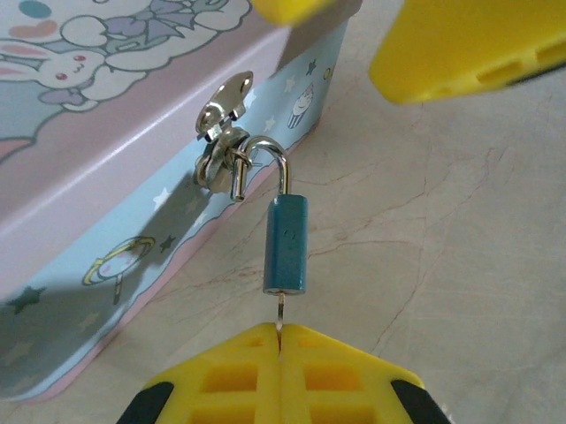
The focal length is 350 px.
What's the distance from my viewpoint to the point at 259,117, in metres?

around 0.112 m

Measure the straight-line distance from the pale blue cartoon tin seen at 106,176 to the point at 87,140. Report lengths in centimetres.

around 0.7 cm

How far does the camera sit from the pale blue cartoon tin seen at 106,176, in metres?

around 0.065 m

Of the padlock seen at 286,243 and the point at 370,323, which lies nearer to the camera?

the padlock seen at 286,243

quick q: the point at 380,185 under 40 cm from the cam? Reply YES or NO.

YES

